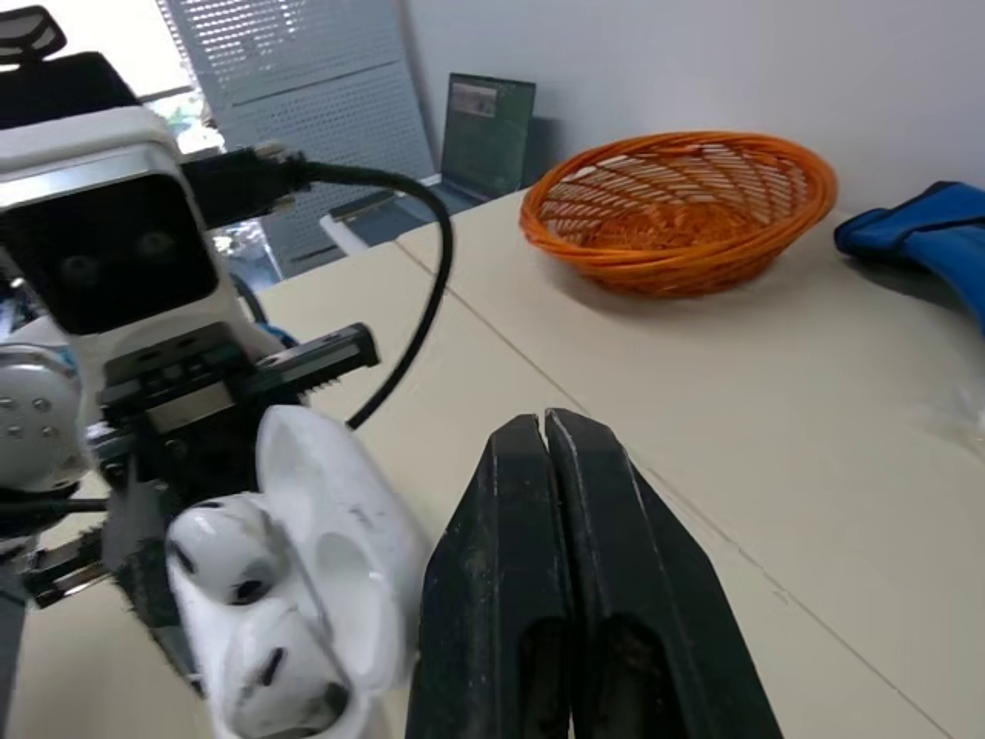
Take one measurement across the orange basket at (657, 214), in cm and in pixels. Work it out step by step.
True size ≈ 26.2 cm
Edges: (522, 214), (825, 214)
Apparent size = 825 − 522 = 303 px
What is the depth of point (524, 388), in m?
0.478
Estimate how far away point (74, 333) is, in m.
0.148
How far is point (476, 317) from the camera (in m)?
0.571
